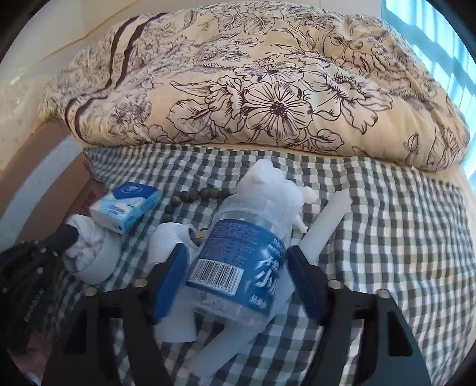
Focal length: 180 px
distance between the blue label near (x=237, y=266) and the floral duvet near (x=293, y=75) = 25.0 cm
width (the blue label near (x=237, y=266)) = 4.8 cm
